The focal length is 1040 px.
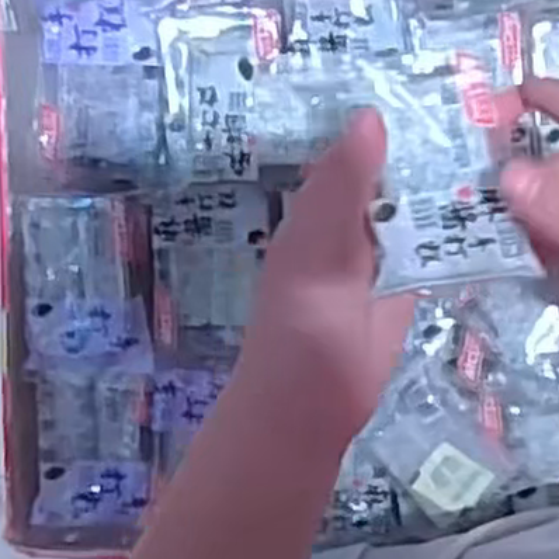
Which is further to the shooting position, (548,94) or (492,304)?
(492,304)

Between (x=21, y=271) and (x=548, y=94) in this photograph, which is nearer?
(x=548, y=94)

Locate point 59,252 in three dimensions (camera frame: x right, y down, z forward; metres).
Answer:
(-0.116, -0.014, 0.557)

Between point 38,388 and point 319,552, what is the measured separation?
0.583 ft

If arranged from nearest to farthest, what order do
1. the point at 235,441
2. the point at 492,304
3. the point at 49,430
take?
1. the point at 235,441
2. the point at 492,304
3. the point at 49,430

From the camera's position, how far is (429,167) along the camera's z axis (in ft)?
1.357

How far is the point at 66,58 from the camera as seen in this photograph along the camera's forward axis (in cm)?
54.8

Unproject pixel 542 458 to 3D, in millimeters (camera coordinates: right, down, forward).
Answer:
(145, 98, 563)

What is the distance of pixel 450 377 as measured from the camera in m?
0.547

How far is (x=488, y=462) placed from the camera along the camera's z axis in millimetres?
544

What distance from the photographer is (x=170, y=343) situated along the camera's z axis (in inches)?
21.95

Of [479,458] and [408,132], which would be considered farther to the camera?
[479,458]

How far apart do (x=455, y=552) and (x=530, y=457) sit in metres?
0.101

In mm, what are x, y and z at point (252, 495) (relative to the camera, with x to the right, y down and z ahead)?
(-11, 85, 408)

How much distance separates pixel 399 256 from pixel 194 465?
0.375ft

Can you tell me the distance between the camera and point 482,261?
40.4 cm

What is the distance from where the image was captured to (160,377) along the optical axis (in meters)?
0.570

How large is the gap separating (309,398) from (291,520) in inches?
1.94

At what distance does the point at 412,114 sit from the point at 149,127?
0.178 m

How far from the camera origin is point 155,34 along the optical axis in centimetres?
55.0

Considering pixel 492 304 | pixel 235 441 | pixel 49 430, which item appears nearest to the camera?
pixel 235 441

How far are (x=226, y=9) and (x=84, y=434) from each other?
24.4 cm

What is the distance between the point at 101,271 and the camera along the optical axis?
0.547 m
